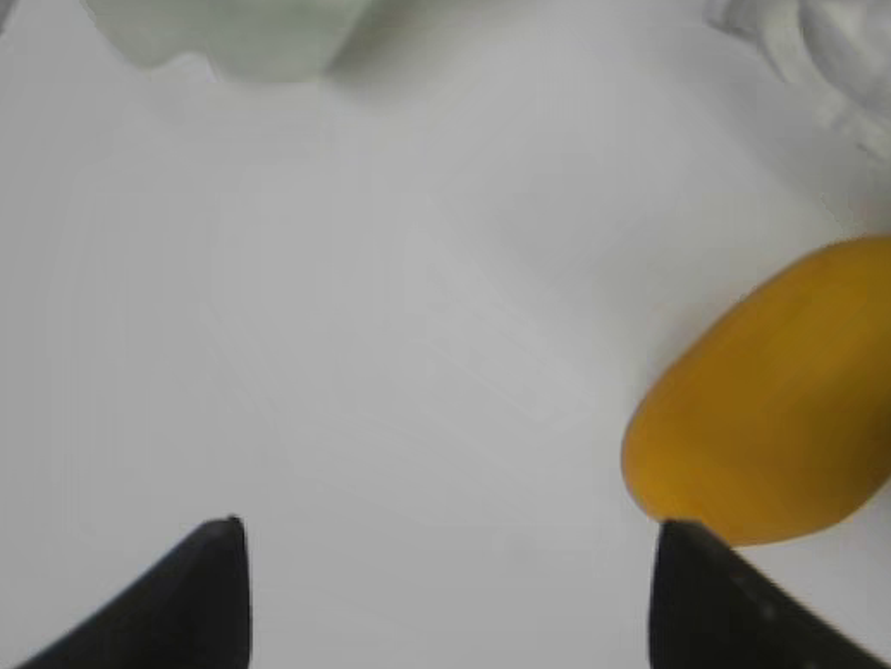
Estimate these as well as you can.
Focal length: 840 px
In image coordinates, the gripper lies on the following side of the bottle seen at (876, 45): left.
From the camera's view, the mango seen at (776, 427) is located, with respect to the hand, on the right.
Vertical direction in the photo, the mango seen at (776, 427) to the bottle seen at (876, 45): up.
